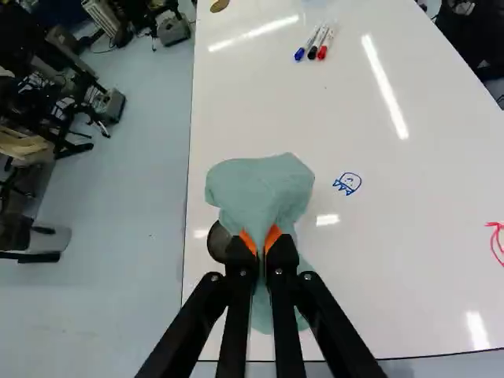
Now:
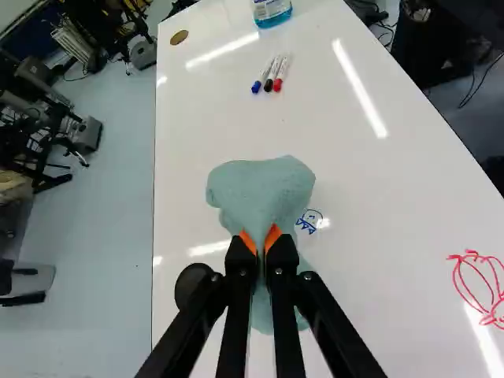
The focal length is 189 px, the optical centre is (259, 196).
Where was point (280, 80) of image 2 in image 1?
[325, 48]
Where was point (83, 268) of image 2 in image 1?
[99, 233]
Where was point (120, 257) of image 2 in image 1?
[136, 225]
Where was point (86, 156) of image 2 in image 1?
[108, 127]
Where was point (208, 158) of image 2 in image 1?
[245, 121]
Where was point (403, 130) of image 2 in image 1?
[451, 103]
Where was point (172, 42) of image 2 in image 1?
[212, 10]
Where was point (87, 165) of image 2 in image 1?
[109, 136]
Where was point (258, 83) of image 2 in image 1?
[302, 50]
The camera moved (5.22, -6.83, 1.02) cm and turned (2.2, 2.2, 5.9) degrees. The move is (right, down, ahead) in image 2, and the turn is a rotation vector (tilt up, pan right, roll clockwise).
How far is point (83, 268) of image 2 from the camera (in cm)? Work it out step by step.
Same point in image 1: (99, 233)
Lens distortion: small
Without the rotation = (99, 233) rotated by (-2.2, -2.2, -5.9) degrees = (90, 259)
Disparity in y = 259 − 268 = -9 px, too small to triangulate
Estimated depth ≈ 143.7 cm
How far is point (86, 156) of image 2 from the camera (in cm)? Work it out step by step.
Same point in image 1: (108, 127)
Lens distortion: small
Without the rotation = (108, 127) rotated by (-2.2, -2.2, -5.9) degrees = (91, 149)
Disparity in y = 149 − 156 = -7 px, too small to triangulate
Estimated depth ≈ 194.5 cm
